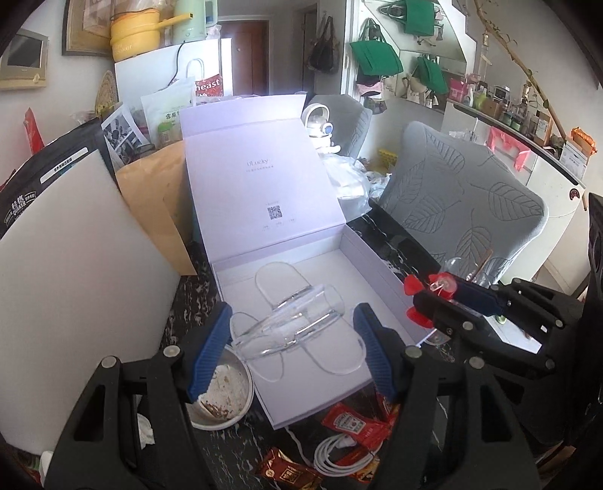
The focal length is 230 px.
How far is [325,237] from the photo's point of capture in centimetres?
37.7

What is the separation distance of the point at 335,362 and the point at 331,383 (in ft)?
0.095

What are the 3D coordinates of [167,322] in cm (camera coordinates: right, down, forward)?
(-18.9, 11.9, 29.4)

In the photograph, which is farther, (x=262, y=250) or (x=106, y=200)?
(x=262, y=250)

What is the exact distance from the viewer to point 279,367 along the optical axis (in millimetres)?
258

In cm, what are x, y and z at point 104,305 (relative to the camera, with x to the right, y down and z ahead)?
(-21.2, 7.1, 18.8)

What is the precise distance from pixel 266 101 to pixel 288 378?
16.69 inches

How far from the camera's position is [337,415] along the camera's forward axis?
209mm

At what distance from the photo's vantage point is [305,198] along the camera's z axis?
36.5 centimetres

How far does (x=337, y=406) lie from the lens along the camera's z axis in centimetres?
22.0

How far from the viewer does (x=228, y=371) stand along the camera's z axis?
24.5 cm

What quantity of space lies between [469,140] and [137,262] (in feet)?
5.858

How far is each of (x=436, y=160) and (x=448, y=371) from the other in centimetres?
58.9

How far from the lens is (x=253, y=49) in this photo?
109.11 inches

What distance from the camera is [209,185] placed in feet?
1.078

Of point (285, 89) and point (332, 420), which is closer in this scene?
point (332, 420)

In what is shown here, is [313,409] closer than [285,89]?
Yes

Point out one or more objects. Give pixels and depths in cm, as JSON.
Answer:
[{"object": "open white box", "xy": [361, 259], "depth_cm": 35.9}, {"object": "small red fan", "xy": [412, 285], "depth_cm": 15.0}, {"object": "ketchup sachets", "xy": [350, 421], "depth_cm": 19.4}]
